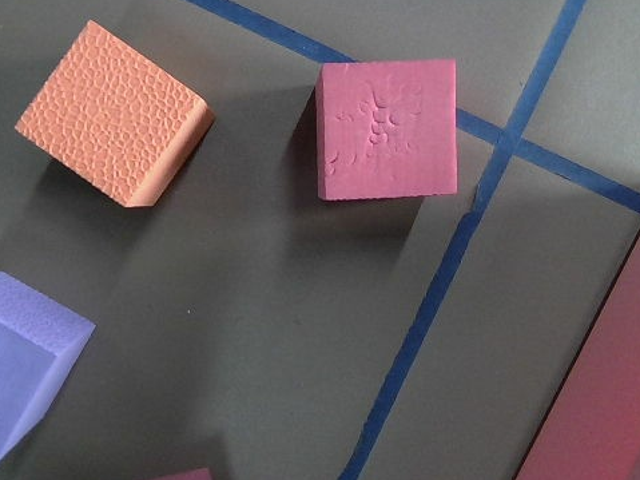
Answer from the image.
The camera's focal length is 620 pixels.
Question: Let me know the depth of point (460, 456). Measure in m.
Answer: 0.352 meters

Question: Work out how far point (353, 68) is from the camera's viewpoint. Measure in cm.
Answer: 27.5 centimeters

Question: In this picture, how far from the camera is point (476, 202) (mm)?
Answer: 341 millimeters

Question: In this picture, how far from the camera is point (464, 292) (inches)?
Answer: 13.6 inches

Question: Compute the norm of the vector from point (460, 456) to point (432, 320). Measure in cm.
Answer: 7.8 centimeters

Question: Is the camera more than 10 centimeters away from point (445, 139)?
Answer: yes

